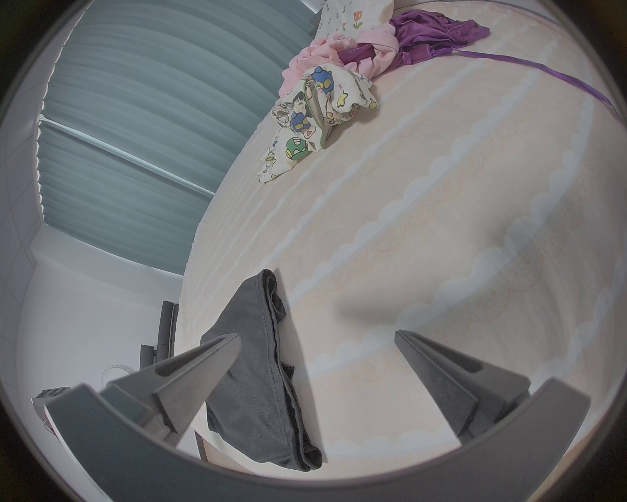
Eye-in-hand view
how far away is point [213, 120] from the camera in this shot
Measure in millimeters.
1010 mm
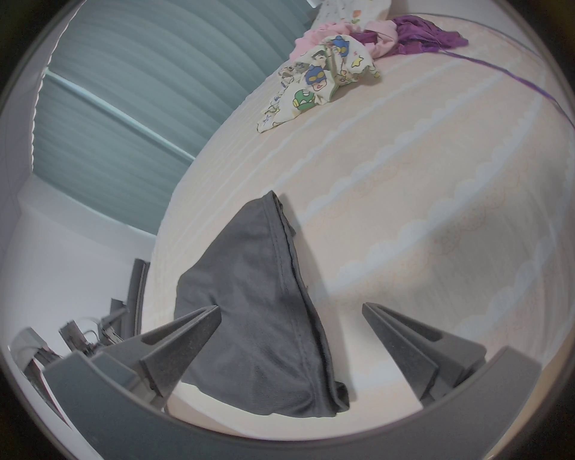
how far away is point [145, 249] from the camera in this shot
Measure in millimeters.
1792 mm
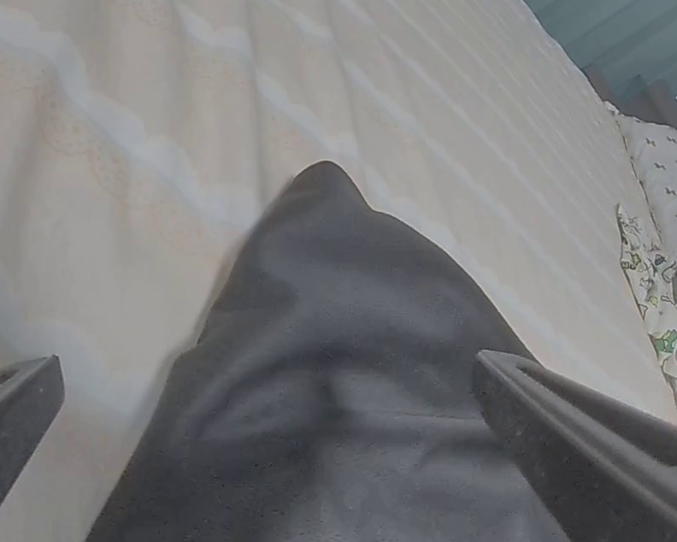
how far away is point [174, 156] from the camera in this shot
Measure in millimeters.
151 mm
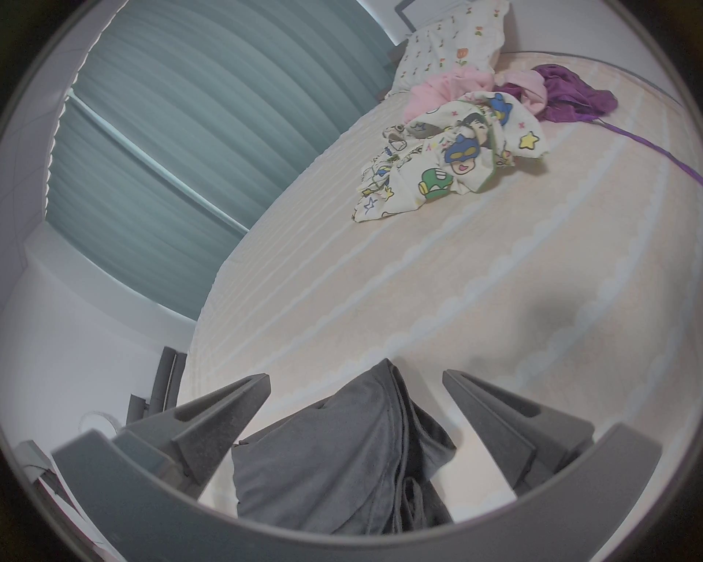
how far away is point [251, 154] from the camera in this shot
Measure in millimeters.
1086 mm
